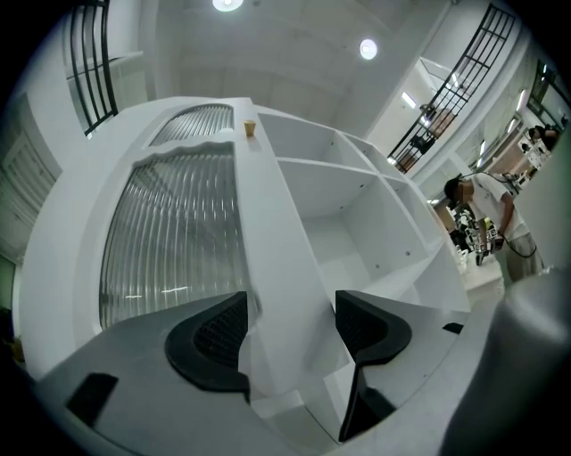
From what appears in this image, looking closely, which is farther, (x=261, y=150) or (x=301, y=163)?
(x=301, y=163)

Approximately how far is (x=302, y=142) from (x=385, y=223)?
0.468 meters

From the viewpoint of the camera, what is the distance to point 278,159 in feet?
0.839

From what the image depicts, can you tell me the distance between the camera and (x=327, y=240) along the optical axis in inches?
19.04

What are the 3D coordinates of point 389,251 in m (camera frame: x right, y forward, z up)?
(0.331, 0.377, -0.080)

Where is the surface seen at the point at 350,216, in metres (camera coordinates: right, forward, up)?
(0.252, 0.518, 0.042)

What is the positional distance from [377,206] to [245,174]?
44.3cm

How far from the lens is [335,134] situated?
52.6 centimetres

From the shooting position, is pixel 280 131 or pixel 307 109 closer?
pixel 280 131

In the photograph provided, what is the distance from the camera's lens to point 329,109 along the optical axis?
10.594 ft

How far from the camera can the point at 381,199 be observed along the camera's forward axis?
1.277 feet

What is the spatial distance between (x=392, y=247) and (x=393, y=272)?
0.270 ft

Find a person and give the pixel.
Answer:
[486, 217]

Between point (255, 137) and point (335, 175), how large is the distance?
0.262 m

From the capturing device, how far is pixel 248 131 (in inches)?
5.79

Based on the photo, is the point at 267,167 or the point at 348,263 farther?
the point at 348,263

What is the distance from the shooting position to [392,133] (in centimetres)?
303.3

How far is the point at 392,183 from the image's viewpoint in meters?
0.452

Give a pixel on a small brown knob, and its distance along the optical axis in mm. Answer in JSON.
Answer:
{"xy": [249, 129], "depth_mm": 146}
